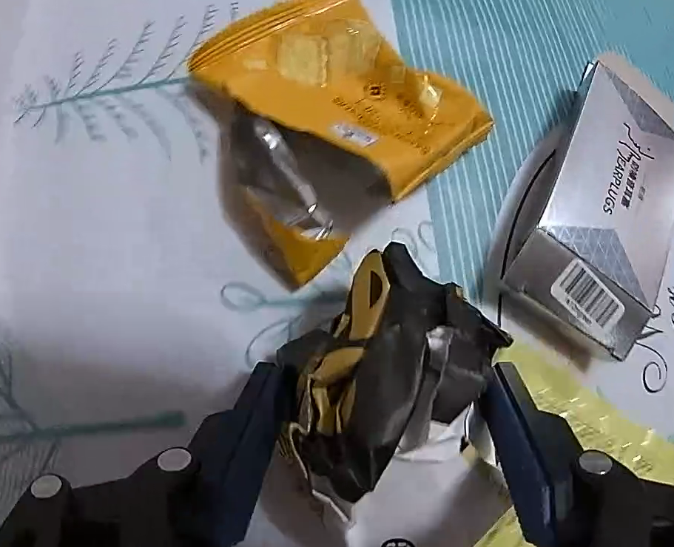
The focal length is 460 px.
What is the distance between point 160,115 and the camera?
140mm

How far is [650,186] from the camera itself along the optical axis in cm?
14.7

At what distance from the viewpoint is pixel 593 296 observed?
0.455 ft

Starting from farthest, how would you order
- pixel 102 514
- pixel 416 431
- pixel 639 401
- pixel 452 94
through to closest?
pixel 639 401
pixel 452 94
pixel 416 431
pixel 102 514

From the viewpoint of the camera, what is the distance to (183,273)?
0.136 meters

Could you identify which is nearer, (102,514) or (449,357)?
(102,514)

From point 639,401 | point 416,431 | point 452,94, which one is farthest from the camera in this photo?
point 639,401

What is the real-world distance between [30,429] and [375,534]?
11.4 centimetres

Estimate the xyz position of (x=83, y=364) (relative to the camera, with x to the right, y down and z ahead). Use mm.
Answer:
(-81, 29, 127)

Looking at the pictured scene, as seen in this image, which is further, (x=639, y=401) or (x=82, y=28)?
(x=639, y=401)

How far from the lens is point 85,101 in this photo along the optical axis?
136 mm

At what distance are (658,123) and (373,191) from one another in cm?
13.2

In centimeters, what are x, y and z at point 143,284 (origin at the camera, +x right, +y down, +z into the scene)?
(-6.1, 0.4, 13.3)

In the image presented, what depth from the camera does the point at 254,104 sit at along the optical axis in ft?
0.413

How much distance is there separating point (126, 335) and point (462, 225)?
0.118 metres

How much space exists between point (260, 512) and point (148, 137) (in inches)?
5.02

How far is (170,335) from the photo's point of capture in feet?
0.436

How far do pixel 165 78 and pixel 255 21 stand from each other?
0.037 metres

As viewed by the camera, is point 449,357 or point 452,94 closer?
point 449,357

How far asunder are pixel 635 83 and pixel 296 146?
6.29 inches

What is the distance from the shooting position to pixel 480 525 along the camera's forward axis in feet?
0.308

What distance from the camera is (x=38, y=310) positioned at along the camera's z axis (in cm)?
12.5

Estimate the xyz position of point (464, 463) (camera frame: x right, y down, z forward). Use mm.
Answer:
(28, 43, 93)
